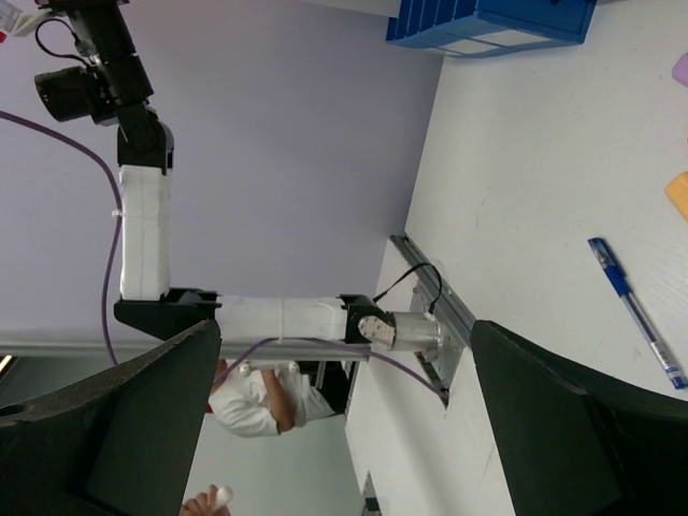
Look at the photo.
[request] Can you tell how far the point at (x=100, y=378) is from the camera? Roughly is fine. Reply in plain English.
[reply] 9 centimeters from the camera.
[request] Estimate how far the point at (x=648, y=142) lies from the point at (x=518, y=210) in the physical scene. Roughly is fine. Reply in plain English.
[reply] Straight line: 18 centimeters.
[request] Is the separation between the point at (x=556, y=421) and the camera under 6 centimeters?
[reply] no
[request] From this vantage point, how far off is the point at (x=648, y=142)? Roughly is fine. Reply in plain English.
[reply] Depth: 35 centimeters.
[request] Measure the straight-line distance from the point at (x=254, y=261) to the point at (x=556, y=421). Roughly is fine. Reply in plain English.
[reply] roughly 84 centimeters
